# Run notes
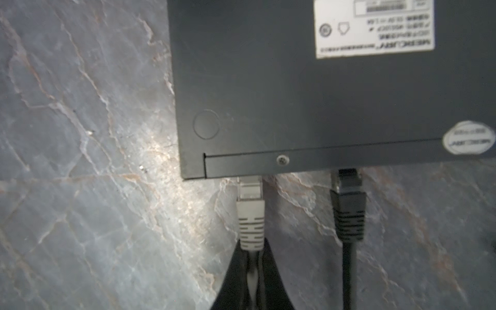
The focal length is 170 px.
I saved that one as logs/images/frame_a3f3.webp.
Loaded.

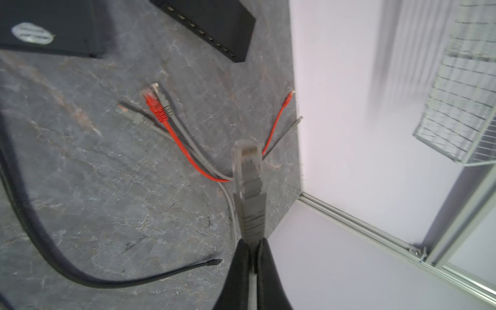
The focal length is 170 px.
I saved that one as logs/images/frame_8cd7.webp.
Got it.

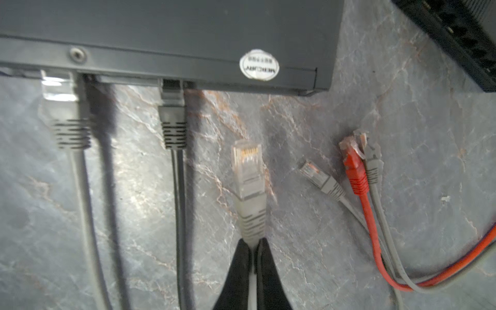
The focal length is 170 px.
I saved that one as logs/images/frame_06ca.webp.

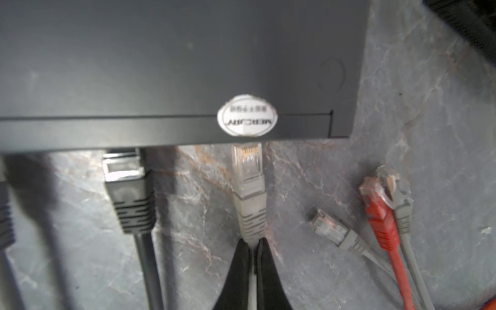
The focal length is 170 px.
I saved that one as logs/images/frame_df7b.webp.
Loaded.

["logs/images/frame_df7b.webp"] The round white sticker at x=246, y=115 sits 57 millimetres from the camera.
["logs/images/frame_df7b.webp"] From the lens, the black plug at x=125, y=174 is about 62 millimetres away.
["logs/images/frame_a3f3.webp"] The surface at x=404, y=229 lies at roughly 96 millimetres from the camera.
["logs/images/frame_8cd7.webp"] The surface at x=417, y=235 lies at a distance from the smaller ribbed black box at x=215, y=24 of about 701 millimetres.
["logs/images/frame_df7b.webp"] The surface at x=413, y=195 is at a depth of 123 millimetres.
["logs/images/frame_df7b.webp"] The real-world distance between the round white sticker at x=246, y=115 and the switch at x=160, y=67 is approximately 28 millimetres.
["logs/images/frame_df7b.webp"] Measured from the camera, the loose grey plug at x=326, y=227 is 99 millimetres away.
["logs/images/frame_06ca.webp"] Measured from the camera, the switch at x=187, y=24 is 74 millimetres away.
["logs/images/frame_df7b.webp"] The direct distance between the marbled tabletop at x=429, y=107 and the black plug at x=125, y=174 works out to 165 millimetres.
